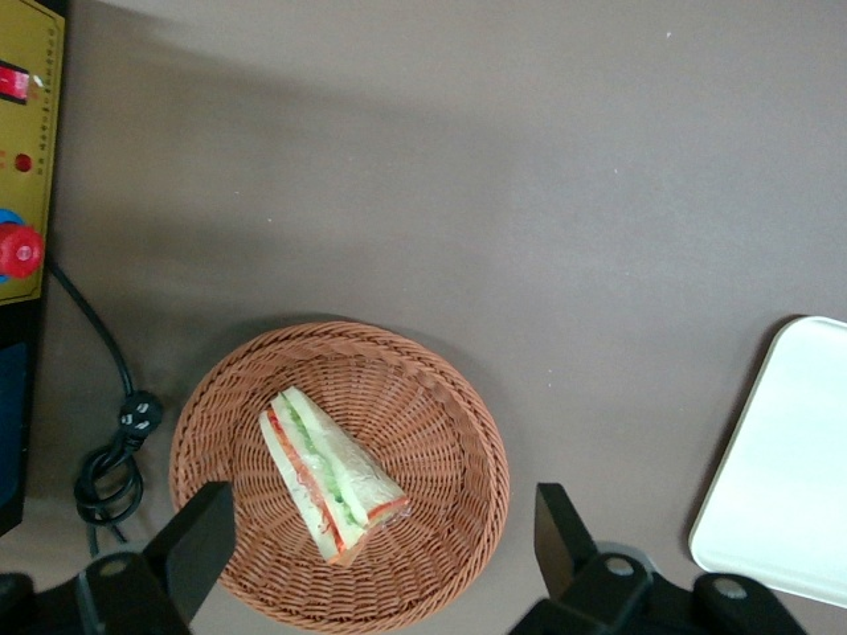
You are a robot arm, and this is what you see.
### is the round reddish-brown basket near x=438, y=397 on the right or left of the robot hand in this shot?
right

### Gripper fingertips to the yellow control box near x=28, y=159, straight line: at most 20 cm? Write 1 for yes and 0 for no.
0

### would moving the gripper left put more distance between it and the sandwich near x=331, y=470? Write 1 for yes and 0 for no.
0

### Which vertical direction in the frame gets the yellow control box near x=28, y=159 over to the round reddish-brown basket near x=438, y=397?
down

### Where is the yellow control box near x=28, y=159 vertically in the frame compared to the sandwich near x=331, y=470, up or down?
up

